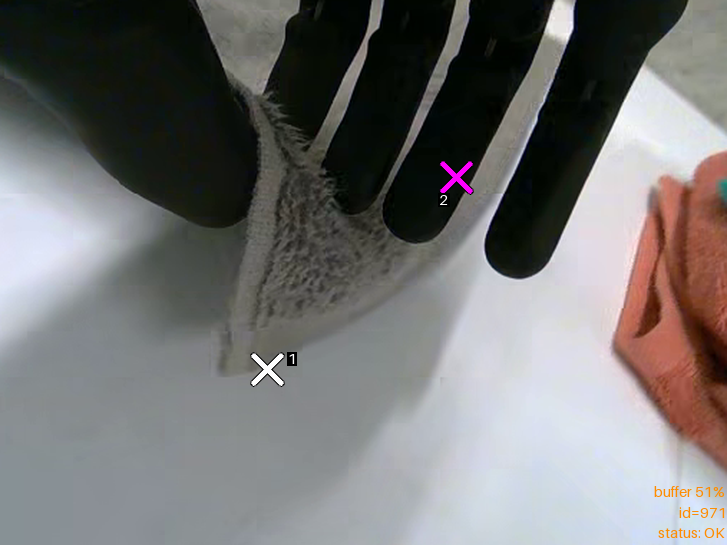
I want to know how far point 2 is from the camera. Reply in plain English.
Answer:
The camera is separated from point 2 by 5 inches.
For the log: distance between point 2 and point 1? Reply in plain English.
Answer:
Going straight from point 2 to point 1 covers 3 inches.
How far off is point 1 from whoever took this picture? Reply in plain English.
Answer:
Point 1 sits 6 inches from the camera.
